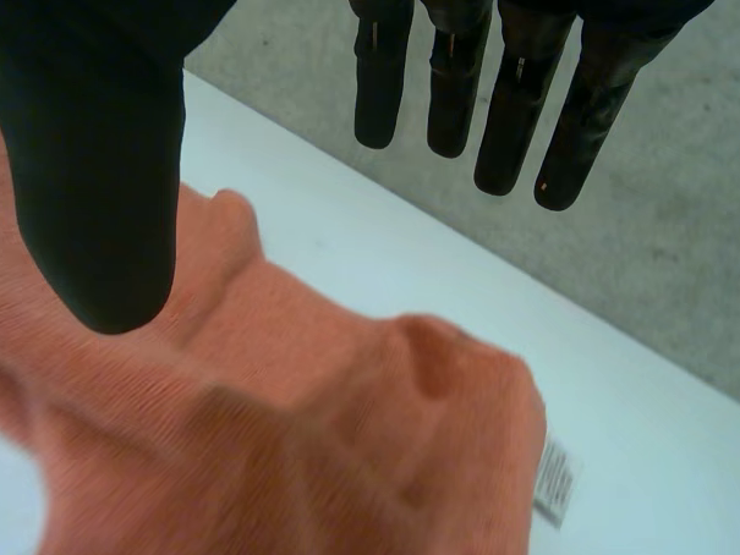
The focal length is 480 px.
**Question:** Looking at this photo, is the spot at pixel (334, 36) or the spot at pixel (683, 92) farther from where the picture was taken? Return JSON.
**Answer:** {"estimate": "spot at pixel (334, 36)"}

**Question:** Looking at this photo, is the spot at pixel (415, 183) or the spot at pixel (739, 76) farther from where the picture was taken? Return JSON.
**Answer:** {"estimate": "spot at pixel (415, 183)"}

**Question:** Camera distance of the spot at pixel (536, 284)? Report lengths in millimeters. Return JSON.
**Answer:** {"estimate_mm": 609}

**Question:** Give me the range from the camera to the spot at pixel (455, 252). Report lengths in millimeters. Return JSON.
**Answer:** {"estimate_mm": 602}

